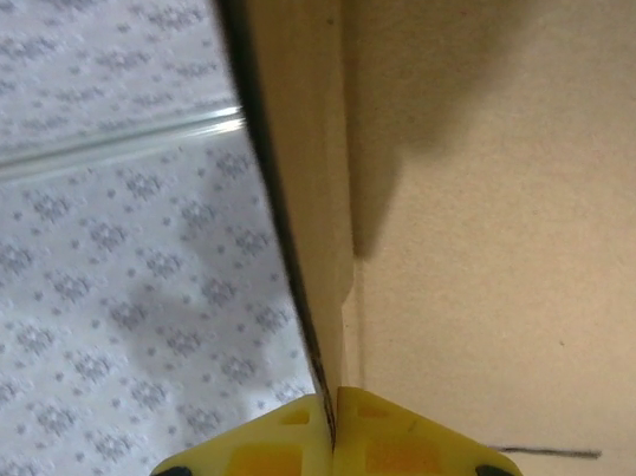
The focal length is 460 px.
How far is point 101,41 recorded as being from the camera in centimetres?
41.3

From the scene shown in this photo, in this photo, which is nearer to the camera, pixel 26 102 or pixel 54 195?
pixel 26 102

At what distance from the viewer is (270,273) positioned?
0.68m

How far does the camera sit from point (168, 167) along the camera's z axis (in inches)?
26.31

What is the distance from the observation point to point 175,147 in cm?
66.9

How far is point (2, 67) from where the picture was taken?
16.36 inches

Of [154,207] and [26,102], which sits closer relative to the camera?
[26,102]

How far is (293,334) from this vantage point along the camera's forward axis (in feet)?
2.22

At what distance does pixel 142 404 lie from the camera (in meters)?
0.65

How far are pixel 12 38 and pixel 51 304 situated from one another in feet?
1.28

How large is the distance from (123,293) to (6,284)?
0.516 feet

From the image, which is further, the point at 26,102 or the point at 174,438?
the point at 174,438

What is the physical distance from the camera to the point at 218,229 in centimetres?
67.2

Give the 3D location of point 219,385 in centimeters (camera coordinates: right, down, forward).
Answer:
(-14.1, 21.2, 66.4)

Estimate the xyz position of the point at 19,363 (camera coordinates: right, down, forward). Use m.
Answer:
(-0.411, 0.173, 0.639)

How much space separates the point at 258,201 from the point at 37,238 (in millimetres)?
311

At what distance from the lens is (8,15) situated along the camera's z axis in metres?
0.35

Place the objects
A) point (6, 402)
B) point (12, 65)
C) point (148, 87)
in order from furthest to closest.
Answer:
1. point (6, 402)
2. point (148, 87)
3. point (12, 65)

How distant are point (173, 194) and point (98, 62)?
24.5 cm

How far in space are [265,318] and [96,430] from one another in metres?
0.28

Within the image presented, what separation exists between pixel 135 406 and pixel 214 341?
0.14 m

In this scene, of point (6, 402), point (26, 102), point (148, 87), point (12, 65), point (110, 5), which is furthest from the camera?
point (6, 402)

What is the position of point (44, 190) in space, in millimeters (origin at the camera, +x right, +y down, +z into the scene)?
(-383, -66, 651)
